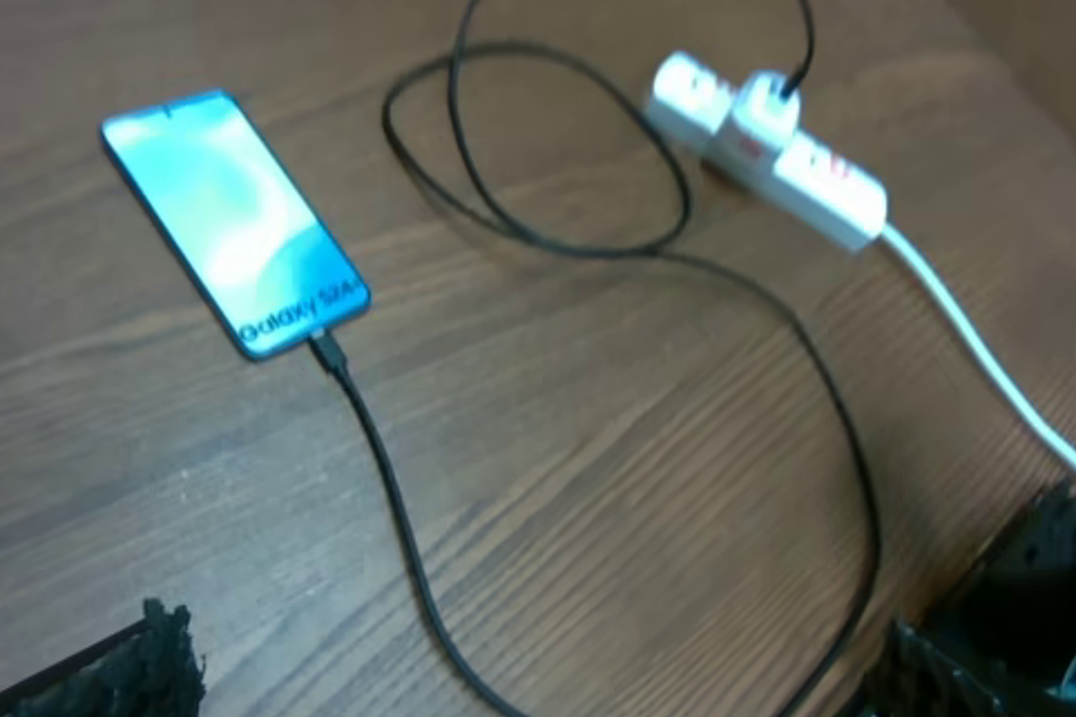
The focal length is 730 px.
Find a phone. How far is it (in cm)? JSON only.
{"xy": [277, 278], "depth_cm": 38.2}
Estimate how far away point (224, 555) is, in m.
0.329
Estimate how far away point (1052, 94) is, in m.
0.774
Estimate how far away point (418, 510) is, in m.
0.369
